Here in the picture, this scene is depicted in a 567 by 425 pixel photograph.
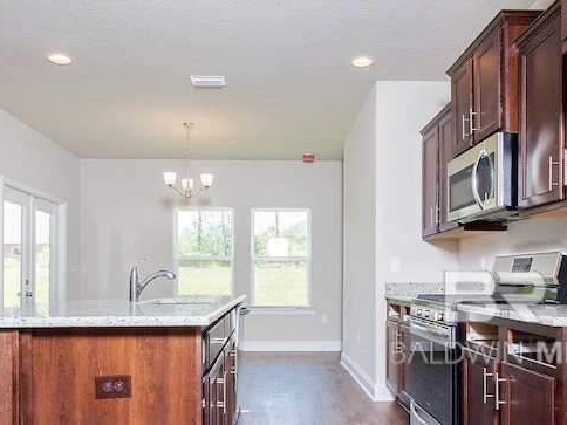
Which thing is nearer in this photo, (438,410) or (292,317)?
(438,410)

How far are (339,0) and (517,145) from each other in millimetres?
1284

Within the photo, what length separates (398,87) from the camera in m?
4.87

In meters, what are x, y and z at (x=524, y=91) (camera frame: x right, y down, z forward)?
(1.13, -0.57, 2.84)

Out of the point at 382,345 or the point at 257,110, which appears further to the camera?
the point at 257,110

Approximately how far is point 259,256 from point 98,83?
396cm

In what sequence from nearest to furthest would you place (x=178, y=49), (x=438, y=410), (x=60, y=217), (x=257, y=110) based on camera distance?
(x=438, y=410) < (x=178, y=49) < (x=257, y=110) < (x=60, y=217)

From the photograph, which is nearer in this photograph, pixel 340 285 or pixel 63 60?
pixel 63 60

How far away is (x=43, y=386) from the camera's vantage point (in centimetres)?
220

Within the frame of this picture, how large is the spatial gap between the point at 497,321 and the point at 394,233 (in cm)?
217

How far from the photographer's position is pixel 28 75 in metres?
4.77

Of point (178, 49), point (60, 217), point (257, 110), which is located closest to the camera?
point (178, 49)

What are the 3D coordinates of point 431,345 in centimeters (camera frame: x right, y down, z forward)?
(84, 76, 344)

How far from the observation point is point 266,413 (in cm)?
439

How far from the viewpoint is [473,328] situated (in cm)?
304

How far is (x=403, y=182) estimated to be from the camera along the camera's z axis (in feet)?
15.9

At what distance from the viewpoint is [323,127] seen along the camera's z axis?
6.40 meters

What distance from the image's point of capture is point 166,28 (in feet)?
12.5

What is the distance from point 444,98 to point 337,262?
12.5ft

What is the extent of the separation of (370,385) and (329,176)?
395 centimetres

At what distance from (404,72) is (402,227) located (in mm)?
1201

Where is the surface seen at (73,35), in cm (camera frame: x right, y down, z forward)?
(-134, -112, 394)

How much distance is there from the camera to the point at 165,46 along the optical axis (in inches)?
162
